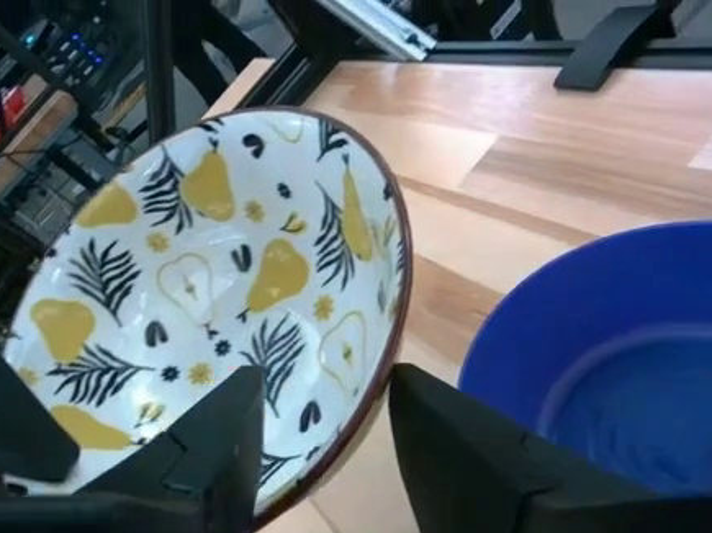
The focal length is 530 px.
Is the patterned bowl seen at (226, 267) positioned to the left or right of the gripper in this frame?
left
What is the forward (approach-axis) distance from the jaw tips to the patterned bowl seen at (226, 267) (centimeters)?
7.0 centimeters
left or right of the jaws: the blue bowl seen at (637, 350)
right
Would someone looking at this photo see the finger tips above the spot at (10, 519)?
yes
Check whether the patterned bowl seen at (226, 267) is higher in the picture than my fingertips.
yes
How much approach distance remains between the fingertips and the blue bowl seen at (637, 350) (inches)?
3.3 inches
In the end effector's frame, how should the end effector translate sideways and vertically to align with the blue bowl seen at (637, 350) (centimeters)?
right by 12.2 centimeters / down by 3.0 centimeters
